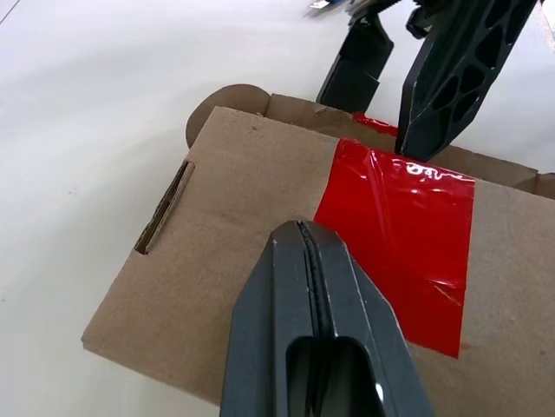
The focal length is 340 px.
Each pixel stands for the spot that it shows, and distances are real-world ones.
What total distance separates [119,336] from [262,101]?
0.105 meters

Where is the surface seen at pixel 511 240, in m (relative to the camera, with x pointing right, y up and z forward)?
(0.069, -0.009, 0.100)

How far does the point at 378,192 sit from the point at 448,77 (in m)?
0.045

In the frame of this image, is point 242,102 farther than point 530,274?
Yes

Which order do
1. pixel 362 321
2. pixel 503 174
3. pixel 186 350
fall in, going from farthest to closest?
pixel 503 174 > pixel 186 350 > pixel 362 321

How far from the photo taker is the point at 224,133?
119 mm

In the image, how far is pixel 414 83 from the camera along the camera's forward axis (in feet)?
0.366

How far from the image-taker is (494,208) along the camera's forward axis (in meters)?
0.105

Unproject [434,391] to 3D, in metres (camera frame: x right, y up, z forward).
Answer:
(0.037, -0.043, 0.080)

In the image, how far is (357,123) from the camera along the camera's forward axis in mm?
133

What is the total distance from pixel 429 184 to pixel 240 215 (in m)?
0.060

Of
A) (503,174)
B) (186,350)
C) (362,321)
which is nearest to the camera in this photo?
(362,321)

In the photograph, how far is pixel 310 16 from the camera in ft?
0.818

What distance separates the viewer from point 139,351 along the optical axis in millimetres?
84

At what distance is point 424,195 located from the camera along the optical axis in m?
0.105

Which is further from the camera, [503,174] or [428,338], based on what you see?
[503,174]

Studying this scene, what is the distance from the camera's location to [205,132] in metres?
0.118

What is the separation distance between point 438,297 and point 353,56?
12.8 cm

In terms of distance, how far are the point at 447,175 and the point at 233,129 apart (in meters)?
0.072

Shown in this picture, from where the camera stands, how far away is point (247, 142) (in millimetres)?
117

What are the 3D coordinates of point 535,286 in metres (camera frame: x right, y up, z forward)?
(0.071, -0.021, 0.093)

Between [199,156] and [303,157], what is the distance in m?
0.035
